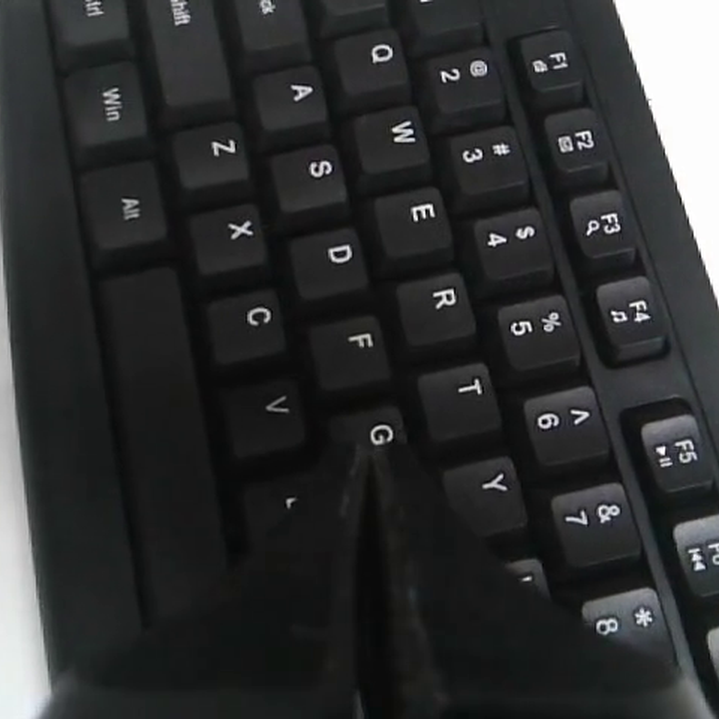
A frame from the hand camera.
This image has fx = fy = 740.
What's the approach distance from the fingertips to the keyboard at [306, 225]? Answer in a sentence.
I'd say 5.0 centimetres.
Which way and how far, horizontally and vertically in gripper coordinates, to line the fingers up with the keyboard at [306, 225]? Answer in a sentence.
You'd move 1.2 centimetres left and 4.1 centimetres up.
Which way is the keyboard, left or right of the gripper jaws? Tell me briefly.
Hmm, left.
